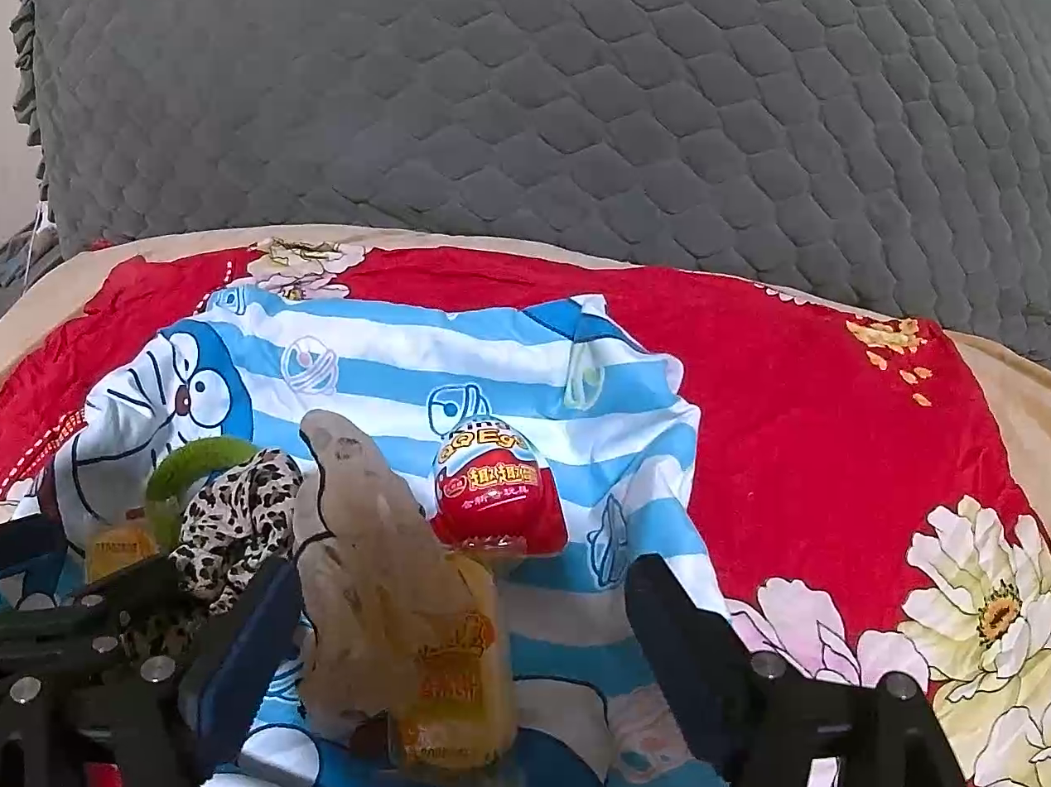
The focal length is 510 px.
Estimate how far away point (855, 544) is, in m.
0.193
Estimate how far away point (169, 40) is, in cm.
35.8
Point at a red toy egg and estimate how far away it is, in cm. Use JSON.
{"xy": [497, 495], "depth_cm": 19.2}
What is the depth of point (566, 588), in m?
0.203
